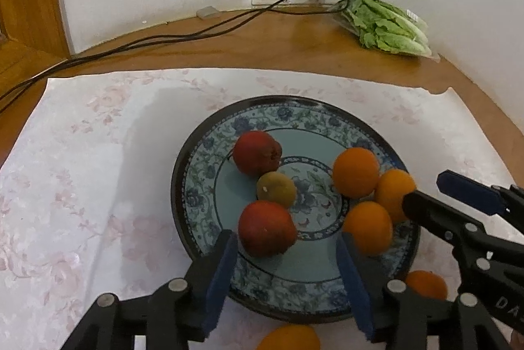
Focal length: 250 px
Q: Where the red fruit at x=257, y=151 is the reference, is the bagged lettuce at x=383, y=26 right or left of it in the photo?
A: right
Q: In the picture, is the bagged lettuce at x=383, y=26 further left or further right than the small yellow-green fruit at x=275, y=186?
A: right
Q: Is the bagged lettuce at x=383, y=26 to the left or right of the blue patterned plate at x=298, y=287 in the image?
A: right
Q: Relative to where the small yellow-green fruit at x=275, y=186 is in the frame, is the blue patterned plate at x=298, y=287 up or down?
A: down
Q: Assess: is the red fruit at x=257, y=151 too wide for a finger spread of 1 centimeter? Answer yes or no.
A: Yes
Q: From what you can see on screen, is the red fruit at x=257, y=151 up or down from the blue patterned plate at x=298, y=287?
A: up
